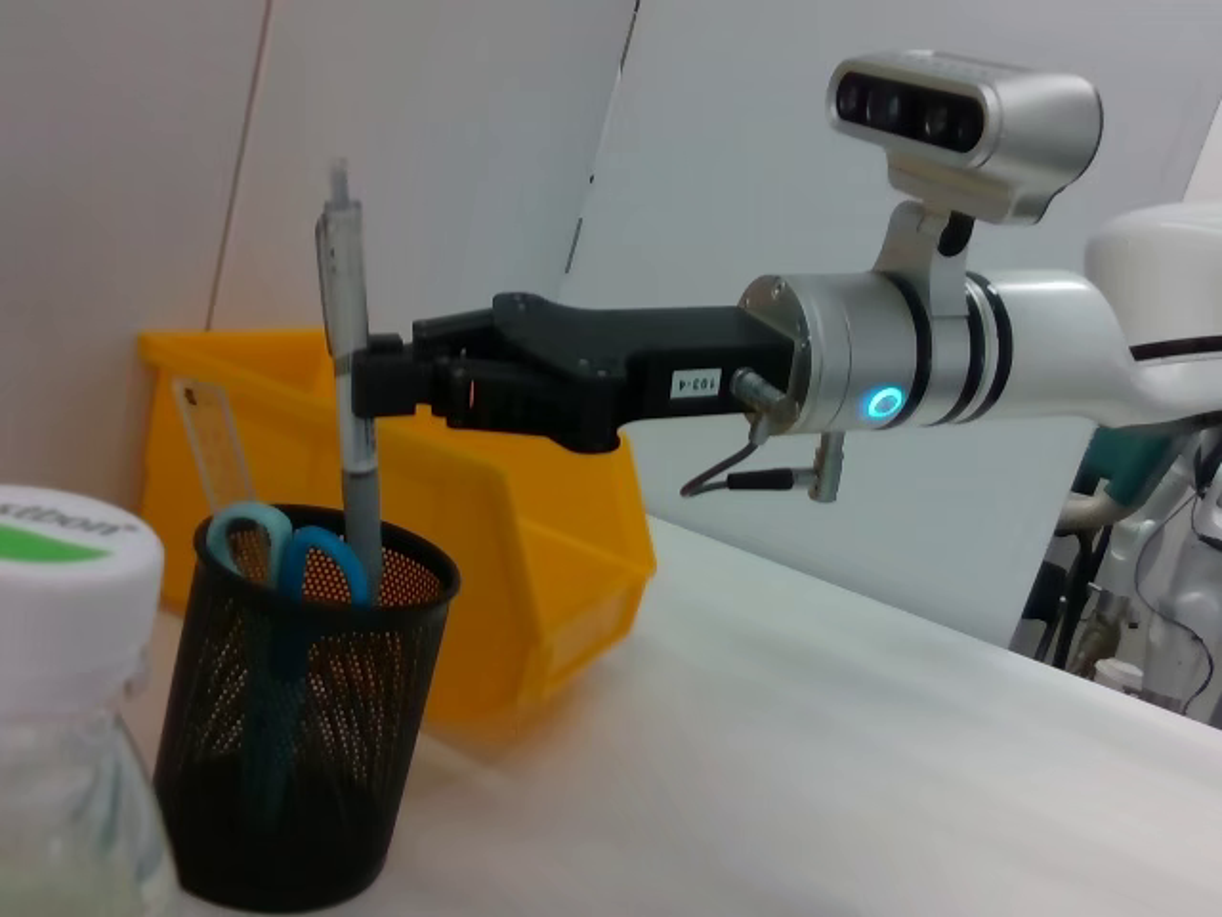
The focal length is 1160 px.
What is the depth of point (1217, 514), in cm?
172.7
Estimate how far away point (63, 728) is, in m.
0.149
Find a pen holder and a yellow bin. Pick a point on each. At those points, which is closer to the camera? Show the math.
Pen holder: pixel (298, 698), depth ~ 34.1 cm
Yellow bin: pixel (541, 524), depth ~ 59.2 cm
Comparison: 34.1 < 59.2
Answer: pen holder
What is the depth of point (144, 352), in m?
0.508
